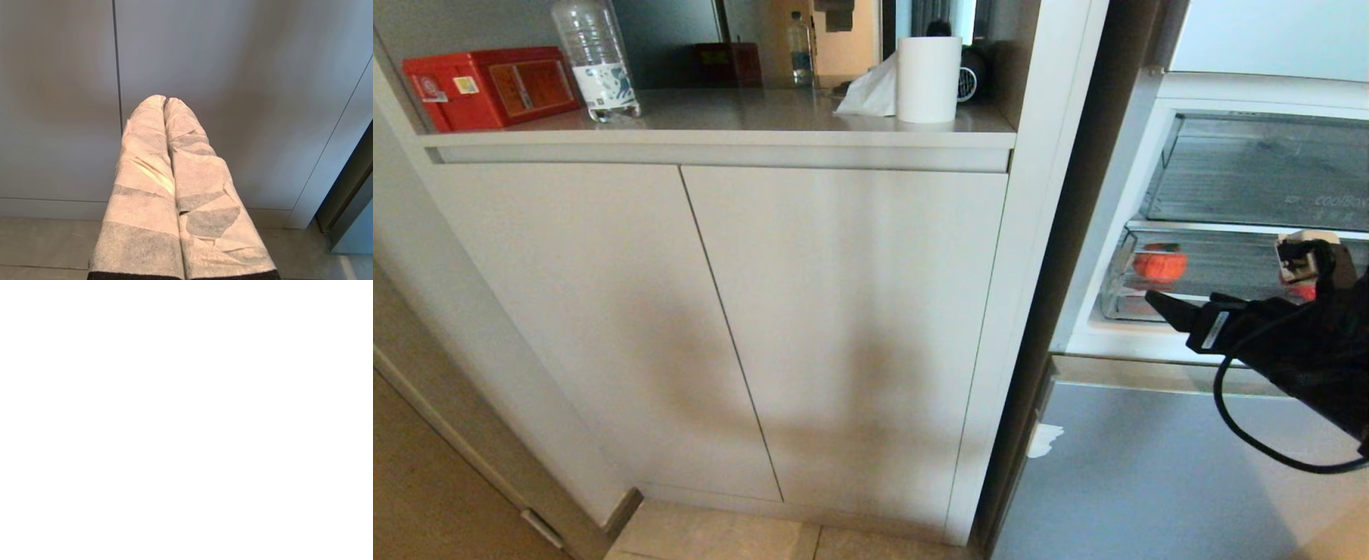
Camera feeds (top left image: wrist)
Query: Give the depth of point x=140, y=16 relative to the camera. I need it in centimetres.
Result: Approximately 60.6 cm.
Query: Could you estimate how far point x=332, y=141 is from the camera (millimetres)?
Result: Maybe 867 mm.
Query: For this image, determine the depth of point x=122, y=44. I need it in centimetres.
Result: Point x=122, y=44 sits about 64.4 cm away.
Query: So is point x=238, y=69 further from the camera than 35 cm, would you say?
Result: yes
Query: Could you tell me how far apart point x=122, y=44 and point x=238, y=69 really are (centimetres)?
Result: Close to 22.6 cm.
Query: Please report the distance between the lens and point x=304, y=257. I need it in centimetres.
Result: Point x=304, y=257 sits about 108.3 cm away.
